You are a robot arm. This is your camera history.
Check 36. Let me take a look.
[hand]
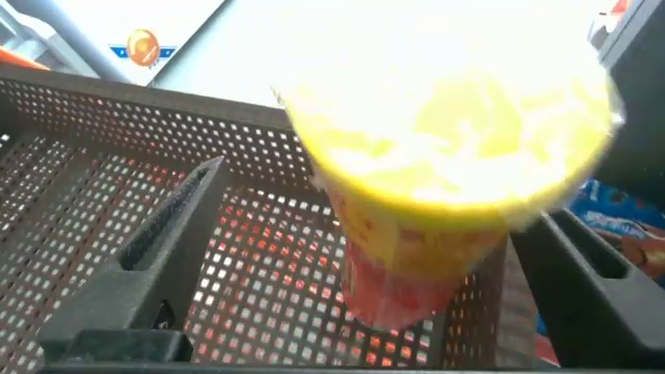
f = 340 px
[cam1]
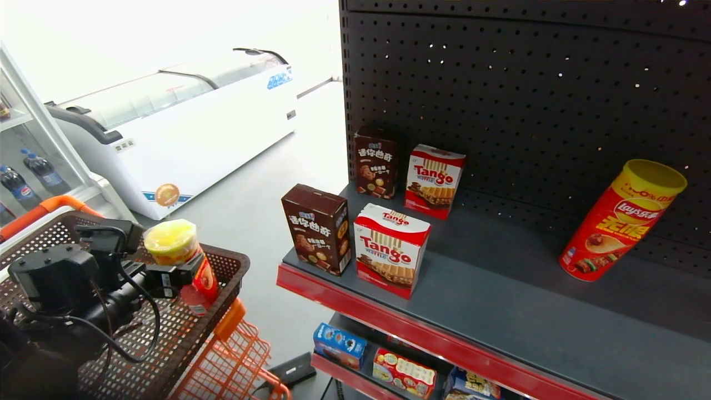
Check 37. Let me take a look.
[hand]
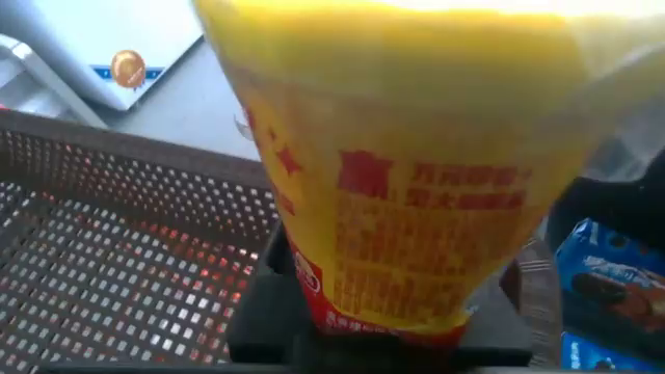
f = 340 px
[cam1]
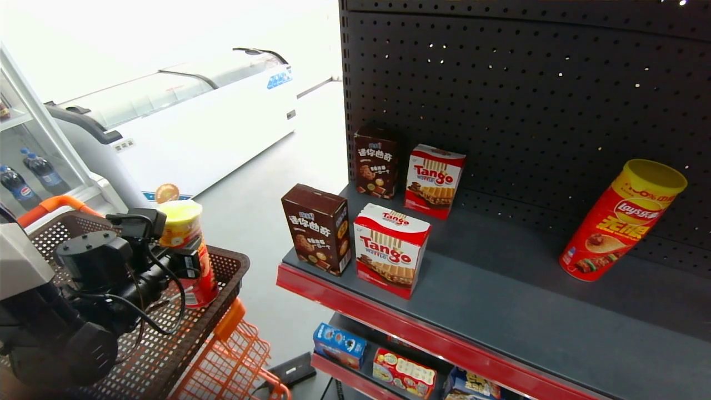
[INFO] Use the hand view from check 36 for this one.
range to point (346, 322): 26 cm
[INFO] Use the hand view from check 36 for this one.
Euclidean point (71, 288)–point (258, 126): 21 cm
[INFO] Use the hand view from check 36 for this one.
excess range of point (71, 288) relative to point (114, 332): 22 cm
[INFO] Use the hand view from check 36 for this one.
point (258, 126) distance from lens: 26 cm
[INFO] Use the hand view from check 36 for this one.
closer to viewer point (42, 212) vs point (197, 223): point (197, 223)
